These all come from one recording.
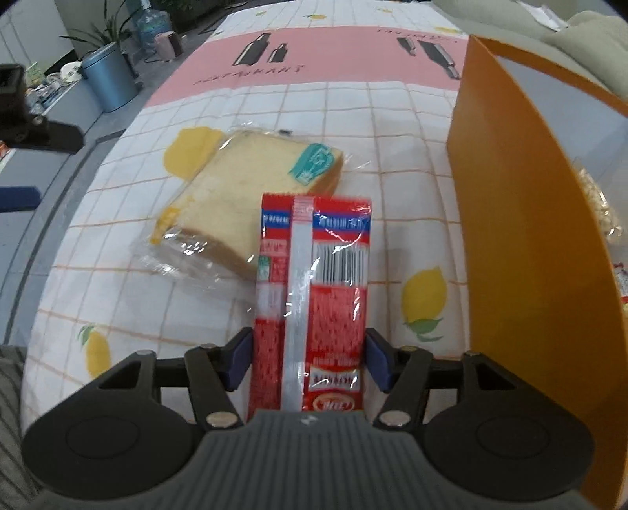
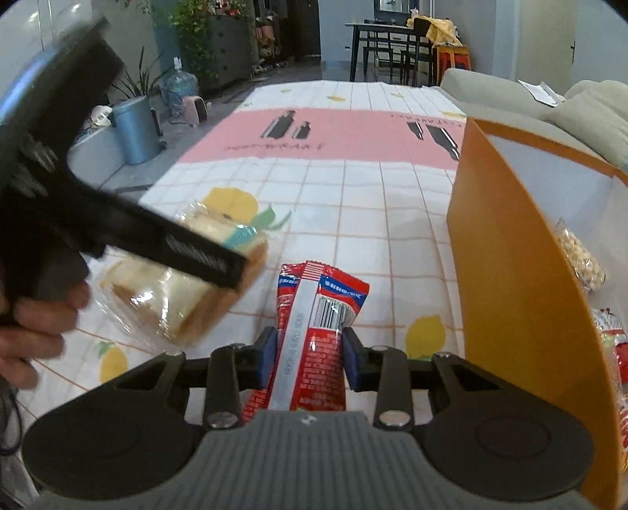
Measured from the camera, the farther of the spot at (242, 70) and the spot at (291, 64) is the spot at (291, 64).
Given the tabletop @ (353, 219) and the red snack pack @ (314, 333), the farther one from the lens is the tabletop.
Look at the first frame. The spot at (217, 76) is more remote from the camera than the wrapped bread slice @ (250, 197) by 16.1 cm.
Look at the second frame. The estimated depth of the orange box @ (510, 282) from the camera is 12.1 cm.
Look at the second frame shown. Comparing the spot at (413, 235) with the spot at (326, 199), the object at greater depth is the spot at (326, 199).
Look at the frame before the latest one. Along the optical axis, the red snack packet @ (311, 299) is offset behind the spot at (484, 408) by 6.6 cm.
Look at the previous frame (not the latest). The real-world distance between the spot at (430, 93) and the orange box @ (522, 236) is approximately 25.0 cm.
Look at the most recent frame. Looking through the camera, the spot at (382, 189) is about 30.9 cm away.
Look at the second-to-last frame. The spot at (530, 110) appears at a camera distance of 8.2 cm.
